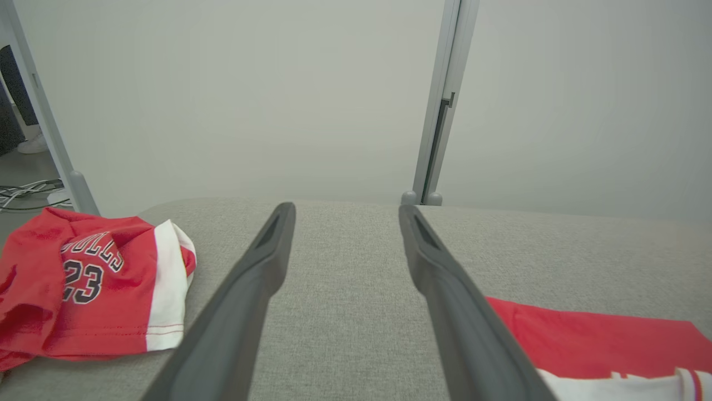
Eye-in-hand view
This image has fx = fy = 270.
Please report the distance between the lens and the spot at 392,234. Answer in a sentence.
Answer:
That's 35.6 centimetres.
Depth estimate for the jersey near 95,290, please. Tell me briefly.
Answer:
Close to 21.1 centimetres.
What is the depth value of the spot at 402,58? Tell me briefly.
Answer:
59.5 centimetres, roughly.
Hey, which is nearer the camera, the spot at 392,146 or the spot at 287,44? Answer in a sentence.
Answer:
That would be the spot at 287,44.
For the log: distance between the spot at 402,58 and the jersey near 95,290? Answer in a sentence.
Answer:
I get 62.3 centimetres.
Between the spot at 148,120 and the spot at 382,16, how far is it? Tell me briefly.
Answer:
Around 63.1 centimetres, point to point.
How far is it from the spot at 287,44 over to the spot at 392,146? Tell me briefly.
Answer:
approx 33.7 centimetres
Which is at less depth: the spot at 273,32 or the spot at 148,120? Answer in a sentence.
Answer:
The spot at 273,32 is closer to the camera.
